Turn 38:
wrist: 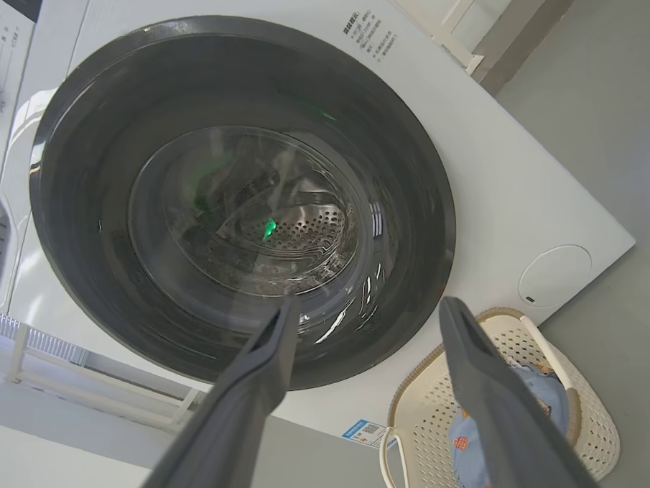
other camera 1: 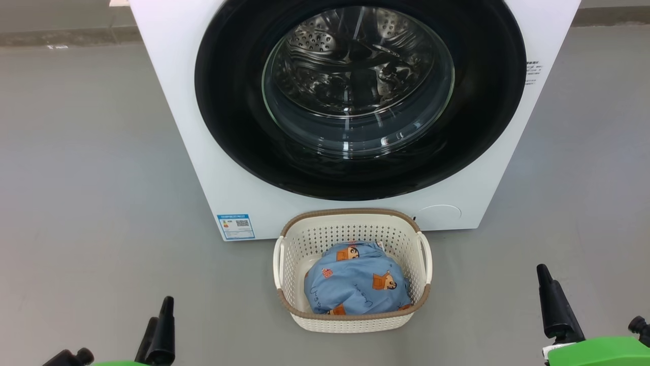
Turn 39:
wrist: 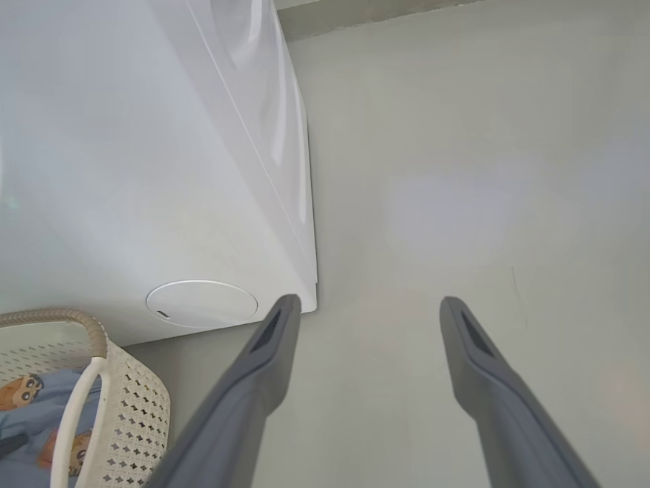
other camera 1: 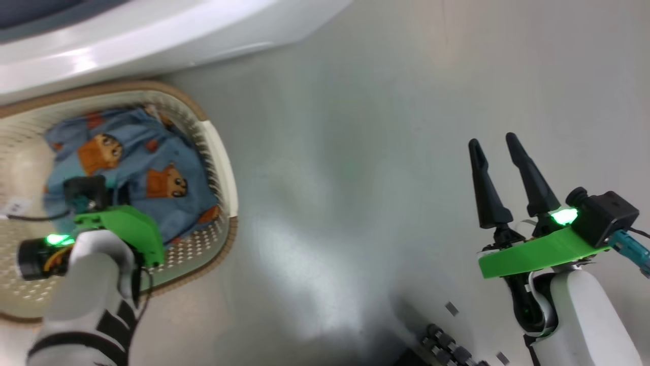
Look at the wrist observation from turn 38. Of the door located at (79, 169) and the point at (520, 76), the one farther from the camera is the point at (520, 76).
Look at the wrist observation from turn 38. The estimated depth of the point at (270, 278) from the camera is 20 in.
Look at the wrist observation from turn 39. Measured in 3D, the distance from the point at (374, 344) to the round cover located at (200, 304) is 7 in.
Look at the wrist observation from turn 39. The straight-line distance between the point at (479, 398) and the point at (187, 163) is 8 in.
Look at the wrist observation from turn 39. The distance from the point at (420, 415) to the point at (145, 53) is 13 in.
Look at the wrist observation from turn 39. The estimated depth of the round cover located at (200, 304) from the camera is 14 in.
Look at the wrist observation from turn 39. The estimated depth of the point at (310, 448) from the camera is 13 in.
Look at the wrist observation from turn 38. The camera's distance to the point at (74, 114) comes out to 14 in.
